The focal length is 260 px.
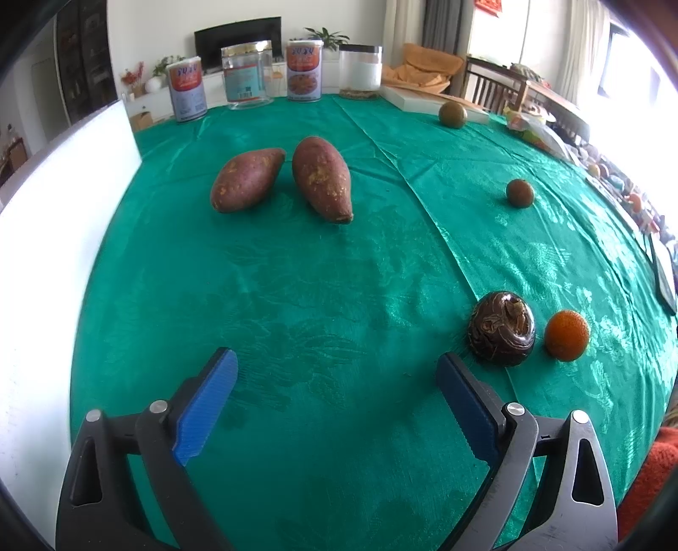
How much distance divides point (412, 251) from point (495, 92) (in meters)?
2.284

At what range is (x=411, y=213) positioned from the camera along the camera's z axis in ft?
0.621

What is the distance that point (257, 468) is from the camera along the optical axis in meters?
0.086

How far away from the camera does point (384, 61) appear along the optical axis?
6.374ft

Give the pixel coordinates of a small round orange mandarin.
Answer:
[567, 335]

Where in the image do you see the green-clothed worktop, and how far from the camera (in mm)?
(322,279), 148 mm

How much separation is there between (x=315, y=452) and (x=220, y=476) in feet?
0.146

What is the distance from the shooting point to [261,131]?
0.945ft

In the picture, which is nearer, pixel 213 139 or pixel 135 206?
pixel 135 206

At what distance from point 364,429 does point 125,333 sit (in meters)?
0.144

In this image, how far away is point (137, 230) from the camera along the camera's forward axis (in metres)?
0.171

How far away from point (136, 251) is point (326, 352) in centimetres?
16.2

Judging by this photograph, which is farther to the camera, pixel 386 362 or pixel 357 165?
pixel 357 165

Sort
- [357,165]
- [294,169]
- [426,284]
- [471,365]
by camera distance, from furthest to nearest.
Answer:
[357,165], [294,169], [426,284], [471,365]

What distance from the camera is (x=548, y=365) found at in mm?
114

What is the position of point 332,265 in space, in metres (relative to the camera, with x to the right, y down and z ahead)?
(-0.002, -0.009, 0.155)

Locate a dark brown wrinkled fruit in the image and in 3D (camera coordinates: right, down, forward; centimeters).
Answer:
(501, 329), at (8.0, 2.3, 10.7)

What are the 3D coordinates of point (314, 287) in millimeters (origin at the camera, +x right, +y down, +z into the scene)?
(-12, 4, 144)

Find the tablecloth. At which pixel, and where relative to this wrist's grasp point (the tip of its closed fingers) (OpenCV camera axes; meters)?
(339, 296), offset (0.002, -0.026, 0.011)

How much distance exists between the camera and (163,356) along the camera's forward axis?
0.371 ft

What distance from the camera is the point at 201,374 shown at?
87 millimetres
